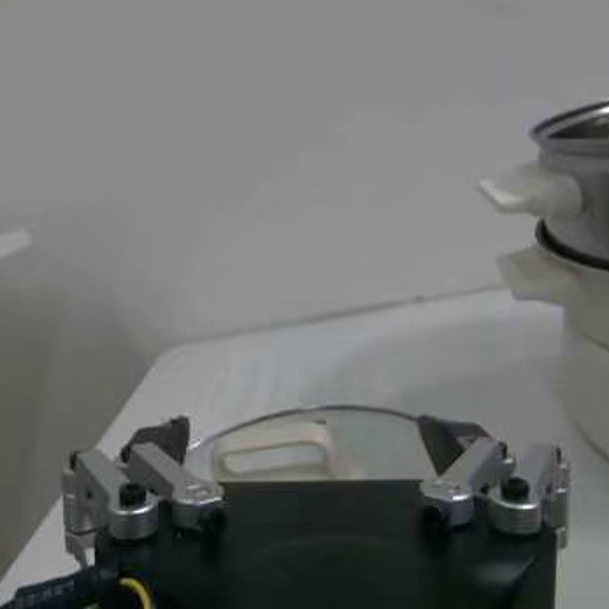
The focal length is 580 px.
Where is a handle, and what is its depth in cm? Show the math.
Location: (534, 190)
Opposite edges: (481, 190), (580, 190)
Size in the image = 580 − 481 = 99 px
Actual size ≈ 6.1 cm
Distance = focal length × actual size ÷ size in the image = 580 × 6.1 ÷ 99 = 35.7 cm
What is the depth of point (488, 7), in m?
0.630
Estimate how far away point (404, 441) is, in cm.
46.0
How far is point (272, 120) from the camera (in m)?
0.693
